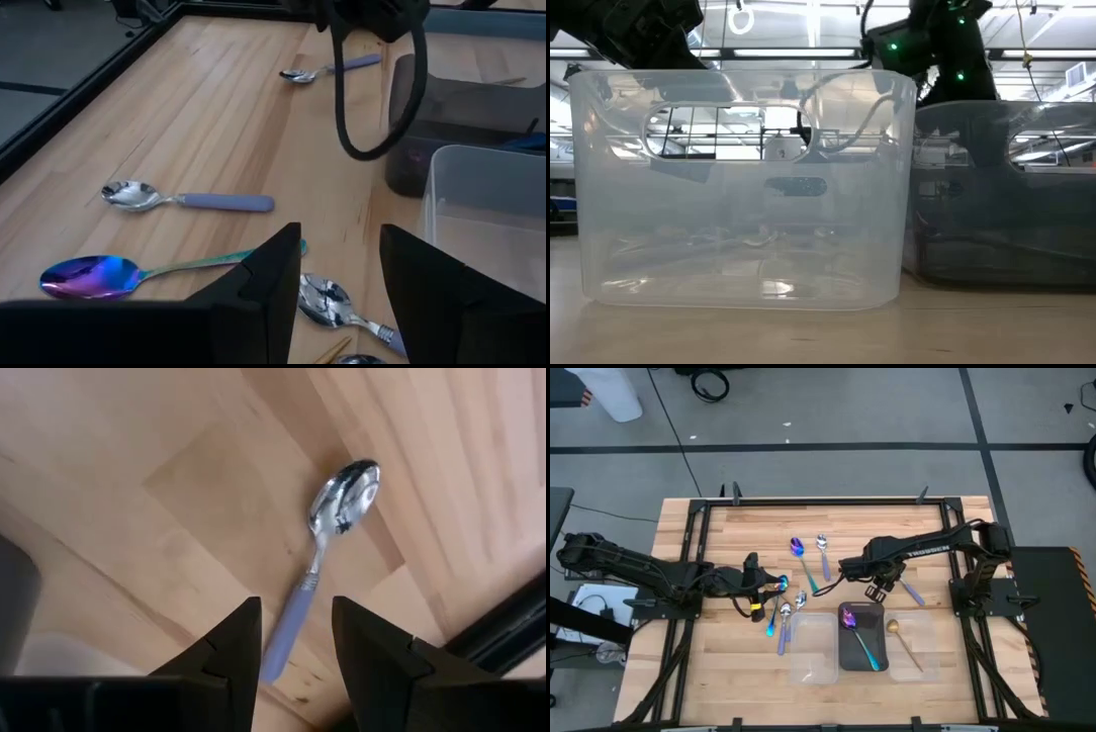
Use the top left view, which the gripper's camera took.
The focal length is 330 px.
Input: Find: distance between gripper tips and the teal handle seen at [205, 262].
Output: It measures 20.8cm.
